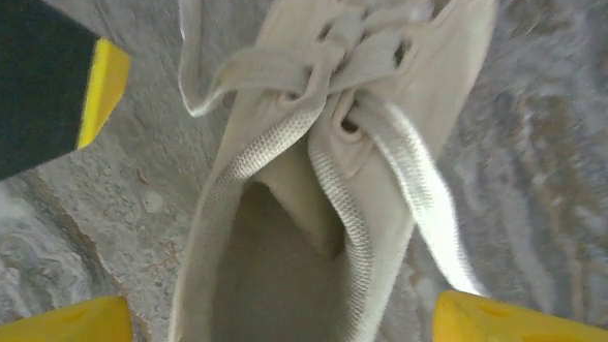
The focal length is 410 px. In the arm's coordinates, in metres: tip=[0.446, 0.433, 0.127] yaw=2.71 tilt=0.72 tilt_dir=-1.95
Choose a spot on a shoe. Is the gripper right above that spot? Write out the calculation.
Shoe: at (354, 82)
Going straight down, the gripper lands at: (292, 293)
Offset right in the picture ≈ 0.024 m
Offset up in the picture ≈ 0.069 m
Picture right, in the arm's axes = (cos(yaw), sin(yaw)) = (cos(2.71), sin(2.71)) = (-0.908, 0.418)
Picture up, in the arm's axes = (-sin(yaw), cos(yaw)) = (-0.418, -0.908)
Move = offset right * picture right + offset up * picture up = 0.024 * (-0.908, 0.418) + 0.069 * (-0.418, -0.908) = (-0.051, -0.053) m
New position = tip + move = (0.446, 0.433) + (-0.051, -0.053) = (0.395, 0.380) m
Distance to move = sqrt((-0.051)^2 + (-0.053)^2) = 0.074 m
Lined up (within 0.02 m)? 0.074 >= 0.02, so no
